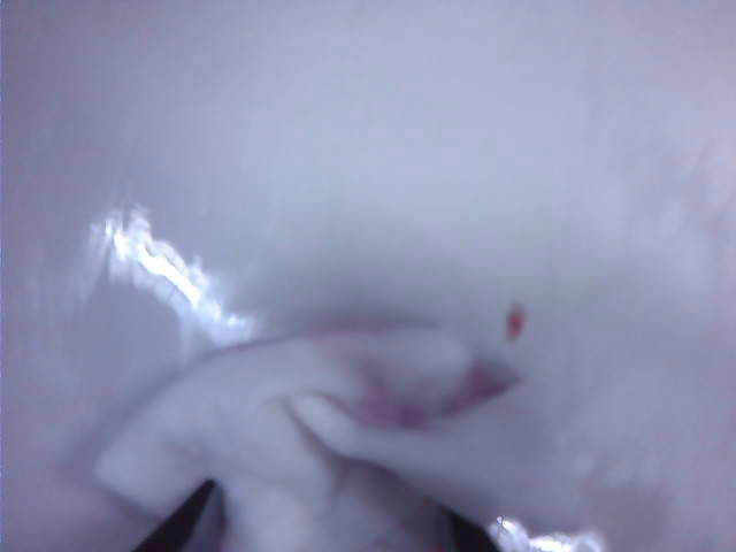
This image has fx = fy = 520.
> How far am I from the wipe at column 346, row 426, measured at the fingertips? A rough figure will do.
1 centimeter from the fingertips.
